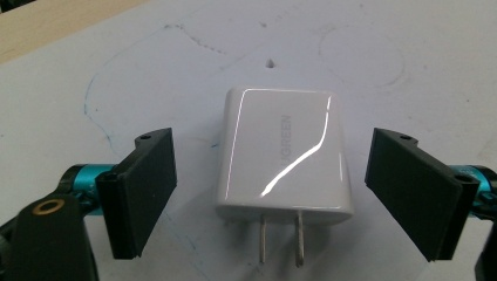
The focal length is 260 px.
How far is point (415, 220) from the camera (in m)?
0.073
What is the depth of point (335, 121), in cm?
9.6
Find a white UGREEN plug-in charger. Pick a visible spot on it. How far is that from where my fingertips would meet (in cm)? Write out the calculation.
Where the fingertips would meet: pixel (270, 157), depth: about 11.4 cm
White UGREEN plug-in charger: pixel (284, 183), depth: about 8.6 cm
Forward = object depth - fingertip depth = 8.6 - 11.4 = -2.8 cm
Right of the fingertips: about 0.2 cm
Down from the fingertips: about 0.7 cm
Total distance = sqrt(forward^2 + right^2 + down^2) = sqrt((-2.8)^2 + 0.2^2 + 0.7^2) = 2.9 cm
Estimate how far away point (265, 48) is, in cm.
14.9
